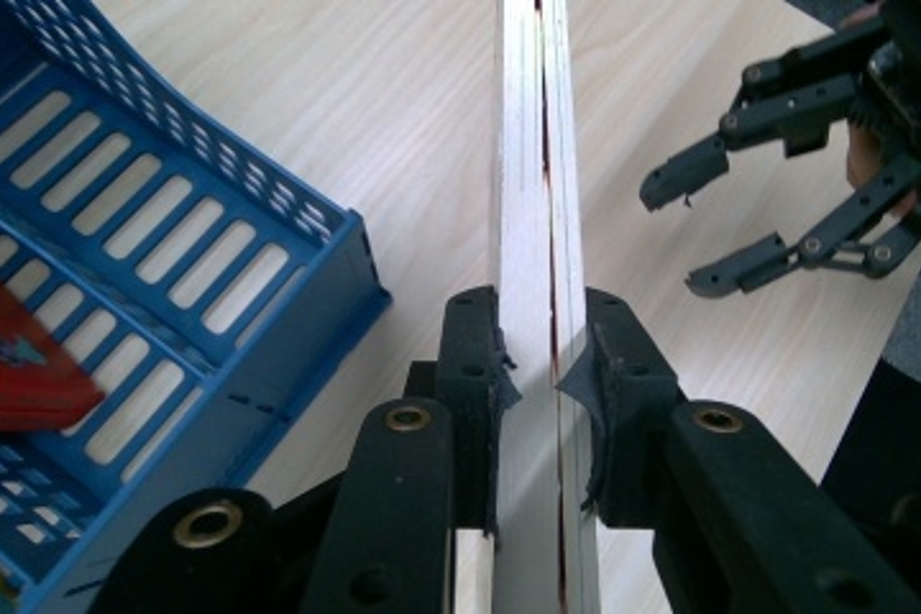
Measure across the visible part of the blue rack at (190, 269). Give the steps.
Actual span ≈ 18.8 cm
Opposite edges: (26, 305), (385, 305)
Span in pixels = 385 - 26 = 359 px
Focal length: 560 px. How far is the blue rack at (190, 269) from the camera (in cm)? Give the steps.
Depth = focal length × actual span / span in pixels = 560 × 18.8 / 359 = 29.3 cm
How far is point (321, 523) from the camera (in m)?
0.07
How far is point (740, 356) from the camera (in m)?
0.32
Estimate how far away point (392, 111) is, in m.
0.35
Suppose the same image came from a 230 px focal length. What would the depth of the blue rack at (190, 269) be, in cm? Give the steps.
Depth = focal length × actual span / span in pixels = 230 × 18.8 / 359 = 12.0 cm
